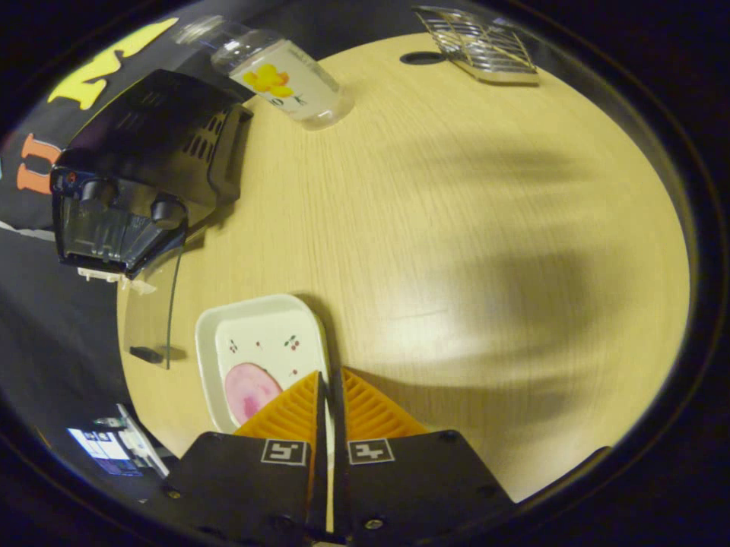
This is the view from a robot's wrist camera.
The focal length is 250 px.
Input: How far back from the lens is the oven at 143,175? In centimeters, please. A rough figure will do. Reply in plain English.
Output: About 12 centimeters from the camera.
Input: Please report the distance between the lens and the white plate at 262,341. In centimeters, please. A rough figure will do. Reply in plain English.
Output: Roughly 16 centimeters from the viewpoint.
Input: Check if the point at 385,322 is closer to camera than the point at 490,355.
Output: No.
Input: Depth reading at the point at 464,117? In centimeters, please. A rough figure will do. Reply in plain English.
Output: Approximately 13 centimeters.
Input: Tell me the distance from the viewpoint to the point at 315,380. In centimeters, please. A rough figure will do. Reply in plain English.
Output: 12 centimeters, roughly.
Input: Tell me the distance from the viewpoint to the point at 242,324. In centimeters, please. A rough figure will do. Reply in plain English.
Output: About 17 centimeters from the camera.
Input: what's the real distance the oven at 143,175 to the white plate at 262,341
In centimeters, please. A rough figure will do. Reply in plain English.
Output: I get 19 centimeters.
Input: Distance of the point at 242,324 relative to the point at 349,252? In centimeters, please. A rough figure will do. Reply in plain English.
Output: The distance is about 11 centimeters.
